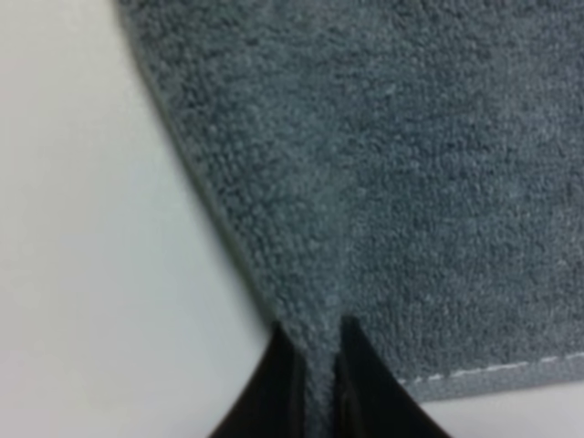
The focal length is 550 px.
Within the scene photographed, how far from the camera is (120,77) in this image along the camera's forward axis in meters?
0.112

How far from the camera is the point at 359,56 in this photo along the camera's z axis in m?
0.114

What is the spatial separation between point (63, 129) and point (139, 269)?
3.2 centimetres

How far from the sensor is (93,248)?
4.53 inches

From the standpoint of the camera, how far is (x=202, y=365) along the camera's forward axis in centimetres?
12.1

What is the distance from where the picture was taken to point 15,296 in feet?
0.376

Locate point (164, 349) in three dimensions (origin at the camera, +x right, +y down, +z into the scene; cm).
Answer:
(-2.8, 2.8, 11.9)

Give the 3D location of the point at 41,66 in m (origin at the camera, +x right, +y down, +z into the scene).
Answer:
(-0.049, -0.030, 0.110)

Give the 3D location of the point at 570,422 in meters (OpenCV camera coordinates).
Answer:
(0.065, 0.048, 0.132)

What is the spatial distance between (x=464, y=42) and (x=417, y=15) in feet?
0.036

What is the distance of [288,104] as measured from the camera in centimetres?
11.4

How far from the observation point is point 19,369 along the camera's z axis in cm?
11.6

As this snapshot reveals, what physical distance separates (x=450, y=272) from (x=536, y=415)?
42 millimetres

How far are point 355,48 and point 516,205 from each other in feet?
0.157

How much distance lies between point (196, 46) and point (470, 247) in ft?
0.233

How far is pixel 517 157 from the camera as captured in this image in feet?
0.388

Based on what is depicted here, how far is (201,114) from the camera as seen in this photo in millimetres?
113
